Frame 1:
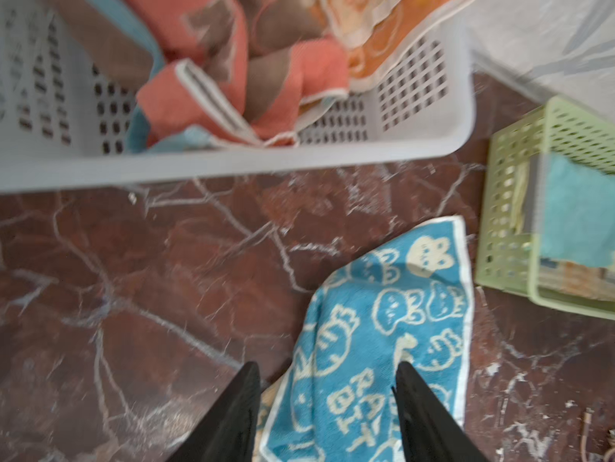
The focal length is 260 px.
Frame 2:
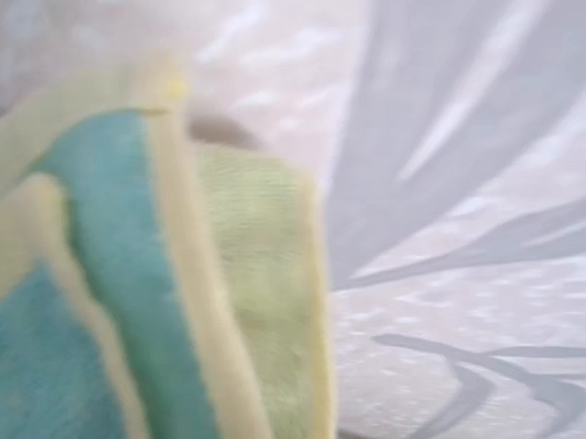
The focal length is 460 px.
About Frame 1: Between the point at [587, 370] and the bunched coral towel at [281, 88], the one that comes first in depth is the bunched coral towel at [281, 88].
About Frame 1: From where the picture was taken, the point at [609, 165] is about 33.3 cm away.
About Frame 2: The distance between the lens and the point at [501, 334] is 27.5 cm.
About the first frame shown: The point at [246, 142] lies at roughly 19.2 cm from the camera.
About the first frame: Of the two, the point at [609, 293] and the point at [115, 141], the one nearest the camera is the point at [115, 141].
